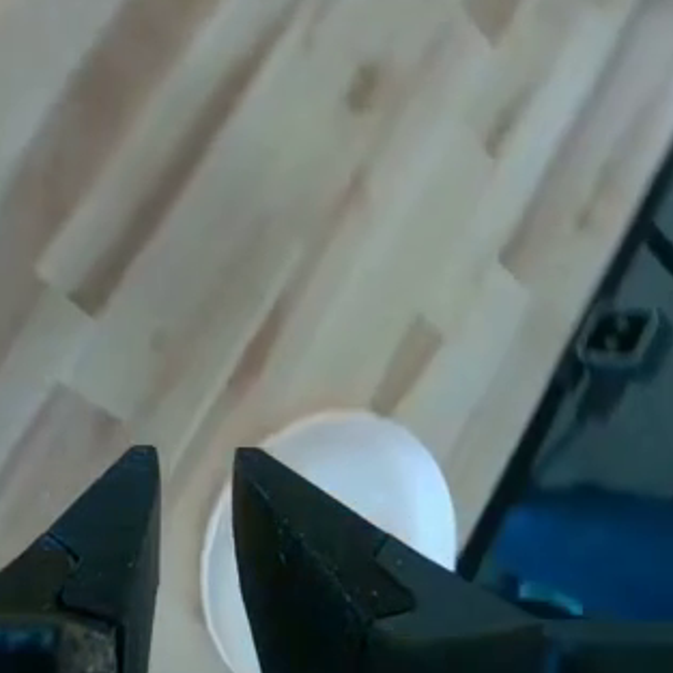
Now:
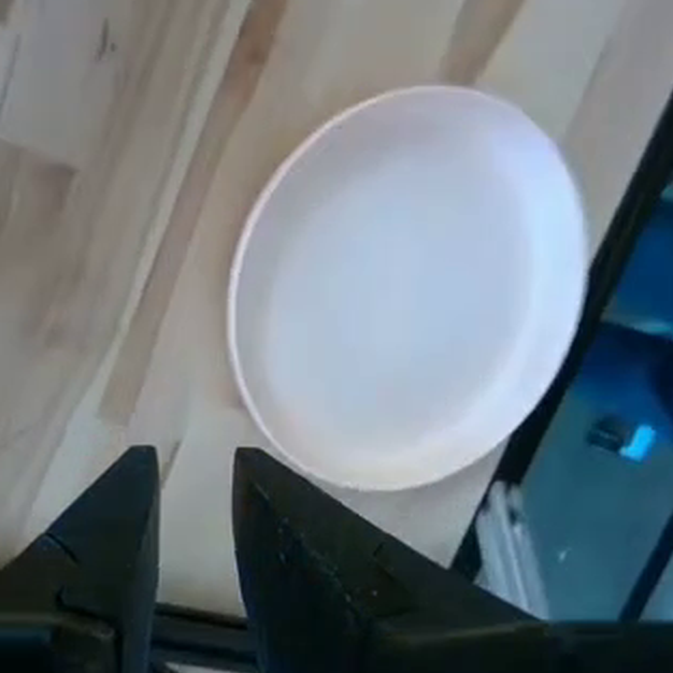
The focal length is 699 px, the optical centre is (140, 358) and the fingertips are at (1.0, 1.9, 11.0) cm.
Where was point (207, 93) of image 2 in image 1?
[216, 388]
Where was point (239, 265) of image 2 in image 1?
[217, 517]
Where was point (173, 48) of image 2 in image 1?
[200, 354]
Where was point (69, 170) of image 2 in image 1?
[115, 421]
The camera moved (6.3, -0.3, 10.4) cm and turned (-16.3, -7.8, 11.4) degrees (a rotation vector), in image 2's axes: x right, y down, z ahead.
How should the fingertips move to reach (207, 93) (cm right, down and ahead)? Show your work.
Same point in image 1: (216, 388)
Lens distortion: small
With the camera's turn undone = (216, 388) rotated by (16.3, 7.8, -11.4) degrees = (303, 158)
Shift in x = 303 - 207 = 96 px
Pixels from centre = 303 - 140 = 163 px
Depth = (focal length * move right - pixels from centre * move ahead) / shift = (699 * 6.3 - 163 * 10.4) / 96 = (4403.7 - 1695.2) / 96 = 2708.5 / 96 = 28.2 cm
Right of the camera = (x - centre x) * depth / focal length = (207 - 140) * 28.2 / 699 = 2.7 cm
Down from the camera = (y - centre y) * depth / focal length = (93 - 358) * 28.2 / 699 = -10.7 cm
From the fingertips = (right, down, depth) - fingertips = (2.7, -10.7, 28.2) - (1.0, 1.9, 11.0) = (1.7, -12.6, 17.2) cm
Between the fingers? no
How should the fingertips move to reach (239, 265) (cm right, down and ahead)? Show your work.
Same point in image 1: (217, 517)
Lens distortion: small
With the camera's turn undone = (217, 517) rotated by (16.3, 7.8, -11.4) degrees = (323, 290)
Shift in x = 323 - 239 = 84 px
Pixels from centre = 323 - 140 = 183 px
Depth = (focal length * move right - pixels from centre * move ahead) / shift = (699 * 6.3 - 183 * 10.4) / 84 = (4403.7 - 1903.2) / 84 = 2500.5 / 84 = 29.8 cm
Right of the camera = (x - centre x) * depth / focal length = (239 - 140) * 29.8 / 699 = 4.2 cm
Down from the camera = (y - centre y) * depth / focal length = (265 - 358) * 29.8 / 699 = -4.0 cm
From the fingertips = (right, down, depth) - fingertips = (4.2, -4.0, 29.8) - (1.0, 1.9, 11.0) = (3.2, -5.9, 18.8) cm
Between the fingers? no
